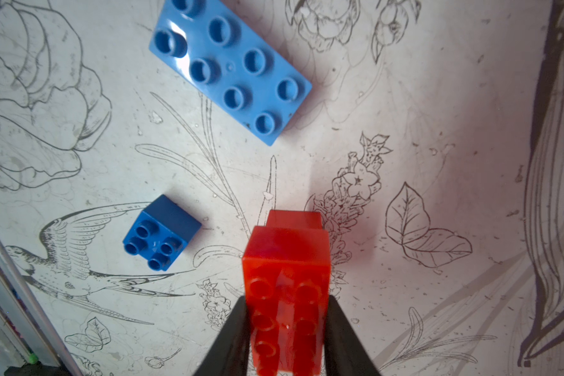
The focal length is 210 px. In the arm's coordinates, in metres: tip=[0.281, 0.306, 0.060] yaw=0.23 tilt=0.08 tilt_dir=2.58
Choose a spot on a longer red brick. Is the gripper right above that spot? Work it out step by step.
Longer red brick: at (284, 290)
Going straight down, the gripper lands at: (287, 309)
Offset right in the picture ≈ -0.001 m
Offset up in the picture ≈ 0.020 m
Picture right, in the arm's axes = (cos(yaw), sin(yaw)) = (cos(0.23), sin(0.23)) = (0.974, 0.228)
Picture up, in the arm's axes = (-sin(yaw), cos(yaw)) = (-0.228, 0.974)
Move = offset right × picture right + offset up × picture up = -0.001 × (0.974, 0.228) + 0.020 × (-0.228, 0.974) = (-0.006, 0.019) m
Goal = tip + move = (0.281, 0.306) + (-0.006, 0.019) = (0.275, 0.325) m
Length of the move = √((-0.006)² + 0.019²) = 0.01992 m
Lined up (within 0.02 m)? 0.01992 < 0.02, so yes
